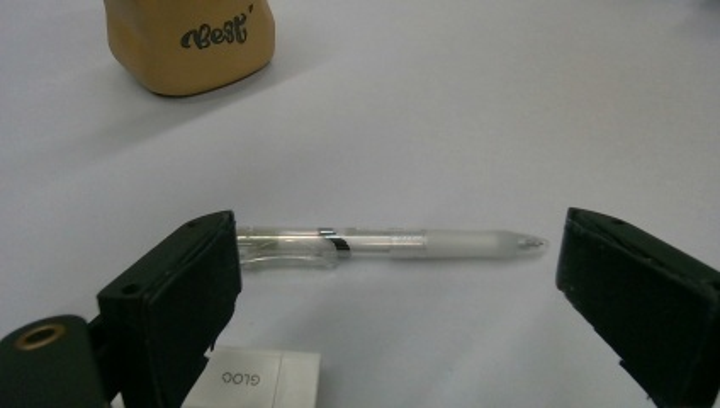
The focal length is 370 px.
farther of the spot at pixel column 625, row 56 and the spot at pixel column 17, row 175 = The spot at pixel column 625, row 56.
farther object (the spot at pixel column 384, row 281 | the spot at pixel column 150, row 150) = The spot at pixel column 150, row 150.
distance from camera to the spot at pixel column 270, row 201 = 17 centimeters.
